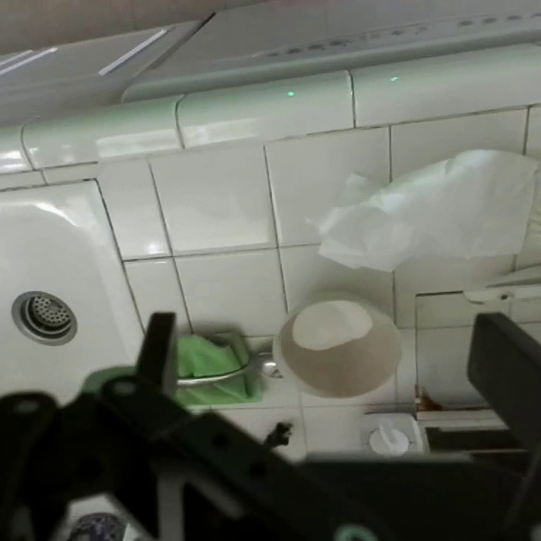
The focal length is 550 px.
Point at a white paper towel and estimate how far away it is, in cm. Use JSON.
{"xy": [449, 211], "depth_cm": 46.6}
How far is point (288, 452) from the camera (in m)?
0.720
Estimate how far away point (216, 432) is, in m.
0.094
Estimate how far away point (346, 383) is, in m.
0.573
